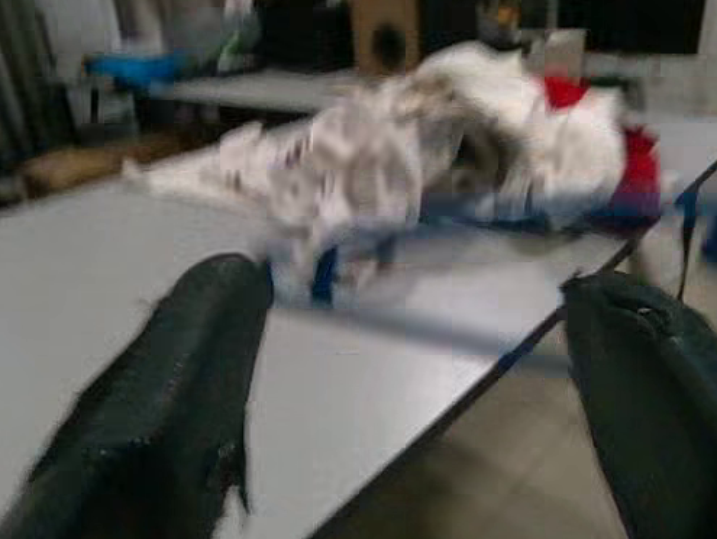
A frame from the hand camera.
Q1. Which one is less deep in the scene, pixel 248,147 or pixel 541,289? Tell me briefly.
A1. The nearer one is pixel 541,289.

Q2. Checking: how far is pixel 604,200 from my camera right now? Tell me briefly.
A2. It's about 54.2 centimetres away.

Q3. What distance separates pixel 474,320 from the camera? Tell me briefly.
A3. Its depth is about 43.9 centimetres.

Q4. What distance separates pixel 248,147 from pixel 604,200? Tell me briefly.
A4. Approximately 45.3 centimetres.

